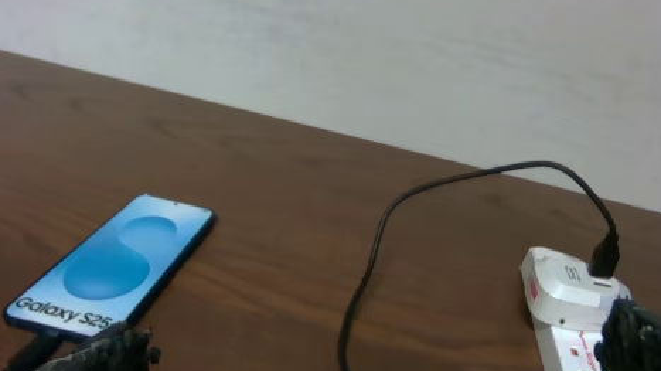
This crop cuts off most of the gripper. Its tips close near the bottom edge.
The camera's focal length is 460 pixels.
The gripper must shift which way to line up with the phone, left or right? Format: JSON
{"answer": "left"}
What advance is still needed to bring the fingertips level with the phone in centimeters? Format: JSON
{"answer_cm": 18.4}
